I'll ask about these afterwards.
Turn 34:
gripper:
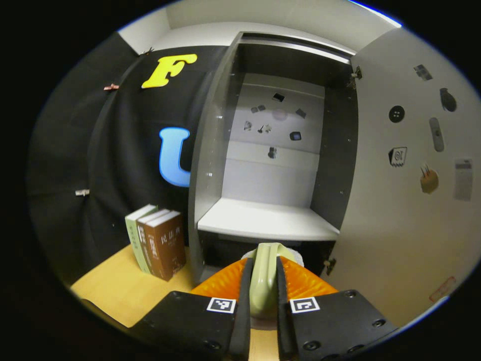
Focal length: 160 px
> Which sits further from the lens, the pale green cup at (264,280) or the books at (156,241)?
books
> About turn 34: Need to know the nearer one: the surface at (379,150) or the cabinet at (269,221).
surface at (379,150)
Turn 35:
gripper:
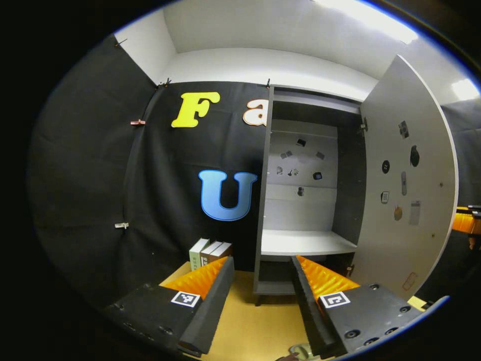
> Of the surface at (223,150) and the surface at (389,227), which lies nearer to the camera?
surface at (389,227)
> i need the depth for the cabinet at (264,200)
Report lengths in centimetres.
45.0
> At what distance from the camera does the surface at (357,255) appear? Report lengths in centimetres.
38.3
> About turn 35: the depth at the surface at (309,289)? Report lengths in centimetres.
7.9
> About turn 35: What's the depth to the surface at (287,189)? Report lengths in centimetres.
73.0
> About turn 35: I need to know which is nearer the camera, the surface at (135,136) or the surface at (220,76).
surface at (135,136)
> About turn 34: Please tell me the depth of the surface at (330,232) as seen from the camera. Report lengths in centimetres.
33.8
